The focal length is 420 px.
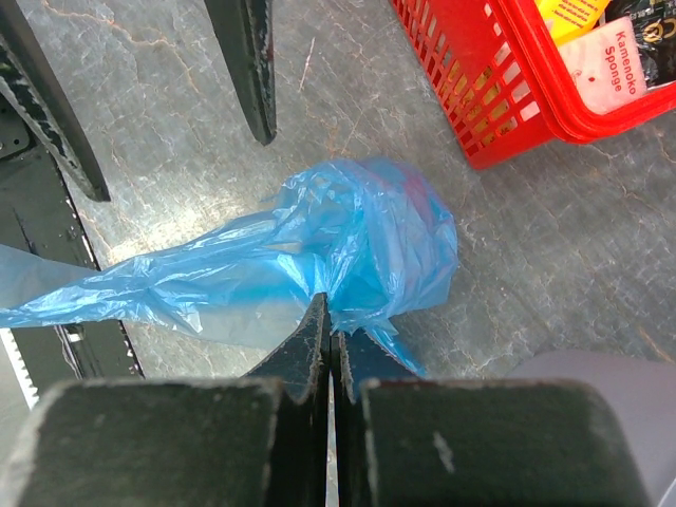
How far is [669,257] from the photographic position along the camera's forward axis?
473mm

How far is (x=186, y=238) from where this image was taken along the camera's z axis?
47.2cm

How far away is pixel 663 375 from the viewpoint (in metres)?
0.310

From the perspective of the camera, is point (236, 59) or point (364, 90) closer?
point (236, 59)

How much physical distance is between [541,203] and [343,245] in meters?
0.417

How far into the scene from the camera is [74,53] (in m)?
0.484

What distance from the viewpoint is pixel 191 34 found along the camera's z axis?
1.593ft

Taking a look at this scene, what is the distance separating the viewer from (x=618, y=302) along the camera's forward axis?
18.50 inches

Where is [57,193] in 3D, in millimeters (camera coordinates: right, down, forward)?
(-322, -71, 474)

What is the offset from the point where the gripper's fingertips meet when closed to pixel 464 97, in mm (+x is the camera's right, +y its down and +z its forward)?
(125, -169, 246)

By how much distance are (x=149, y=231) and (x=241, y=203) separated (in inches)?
4.35

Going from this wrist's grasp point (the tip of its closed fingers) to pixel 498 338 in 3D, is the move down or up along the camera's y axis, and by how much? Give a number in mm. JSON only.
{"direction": "down", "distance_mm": 77}

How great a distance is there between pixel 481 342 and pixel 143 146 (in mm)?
449

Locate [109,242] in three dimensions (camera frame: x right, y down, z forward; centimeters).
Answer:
(-26.0, -1.4, 47.2)

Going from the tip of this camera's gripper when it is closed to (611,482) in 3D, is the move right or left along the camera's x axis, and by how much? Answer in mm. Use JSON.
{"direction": "right", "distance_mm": 21}

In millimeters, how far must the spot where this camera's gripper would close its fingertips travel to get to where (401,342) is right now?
334

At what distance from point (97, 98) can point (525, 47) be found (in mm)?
462

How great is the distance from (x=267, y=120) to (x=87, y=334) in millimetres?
440

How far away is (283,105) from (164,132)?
14.2 cm

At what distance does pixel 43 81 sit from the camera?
0.315 ft

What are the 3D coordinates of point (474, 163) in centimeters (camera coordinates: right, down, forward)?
(15.1, -10.0, 45.0)

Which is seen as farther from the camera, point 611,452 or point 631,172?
point 631,172

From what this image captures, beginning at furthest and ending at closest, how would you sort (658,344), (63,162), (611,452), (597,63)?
(658,344) → (597,63) → (63,162) → (611,452)

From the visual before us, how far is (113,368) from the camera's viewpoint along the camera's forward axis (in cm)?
46.2

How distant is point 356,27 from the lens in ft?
1.595

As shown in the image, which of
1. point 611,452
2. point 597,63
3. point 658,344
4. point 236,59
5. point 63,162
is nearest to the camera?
point 611,452

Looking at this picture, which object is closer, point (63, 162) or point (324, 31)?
point (63, 162)
